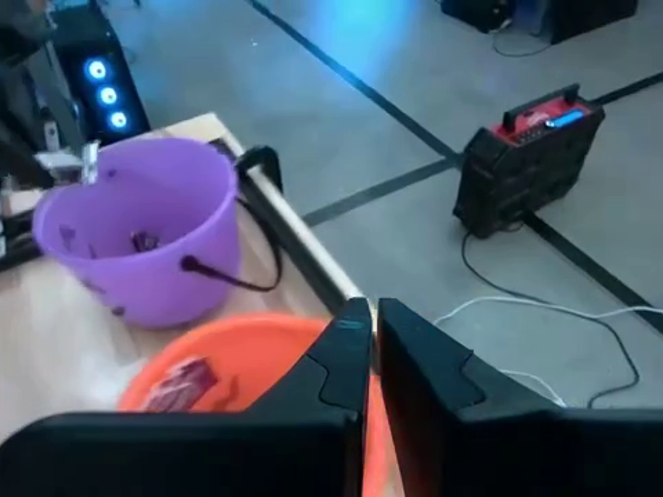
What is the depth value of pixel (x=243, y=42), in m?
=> Around 2.91 meters.
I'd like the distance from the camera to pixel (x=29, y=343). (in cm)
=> 47 centimeters.
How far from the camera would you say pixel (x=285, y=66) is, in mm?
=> It's about 2653 millimeters away.
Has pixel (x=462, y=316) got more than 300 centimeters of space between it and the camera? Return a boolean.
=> False
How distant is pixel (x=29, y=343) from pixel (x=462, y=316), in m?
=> My estimate is 1.23 meters.
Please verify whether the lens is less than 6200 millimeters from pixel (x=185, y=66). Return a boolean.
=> True
